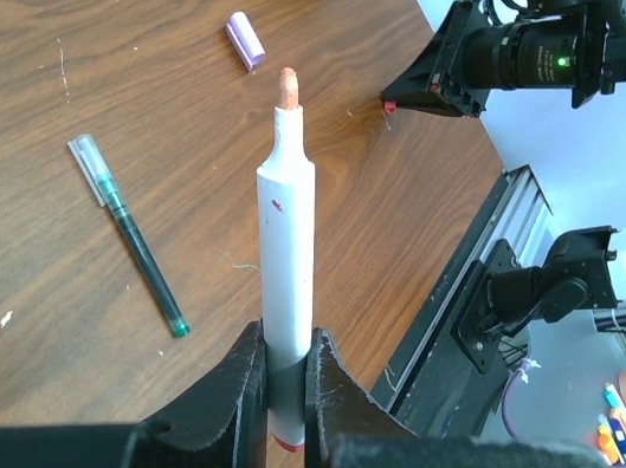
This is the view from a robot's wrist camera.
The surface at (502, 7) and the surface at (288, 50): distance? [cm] 21.7
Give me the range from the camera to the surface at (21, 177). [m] 0.267
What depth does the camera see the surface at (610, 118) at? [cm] 66.3
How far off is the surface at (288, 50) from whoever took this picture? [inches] 17.8
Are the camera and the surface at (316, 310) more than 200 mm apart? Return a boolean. True
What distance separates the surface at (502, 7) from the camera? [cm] 46.4
